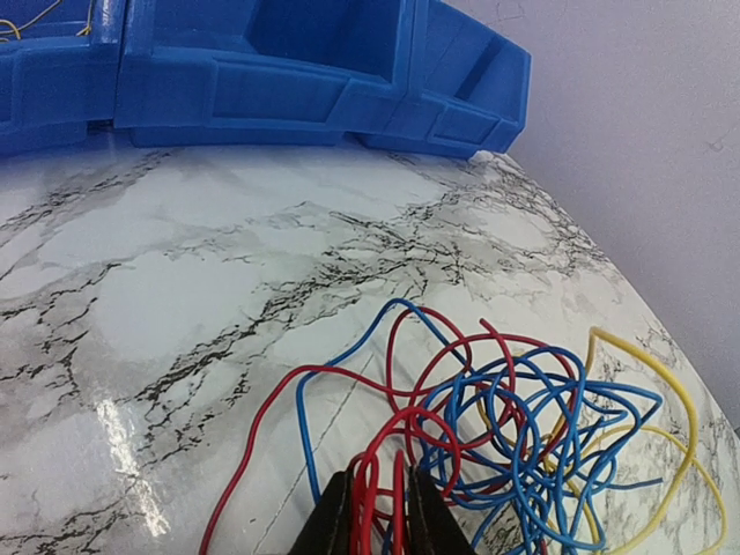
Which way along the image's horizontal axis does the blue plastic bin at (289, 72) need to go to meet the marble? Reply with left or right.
left

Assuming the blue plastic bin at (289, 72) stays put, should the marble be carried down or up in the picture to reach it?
up

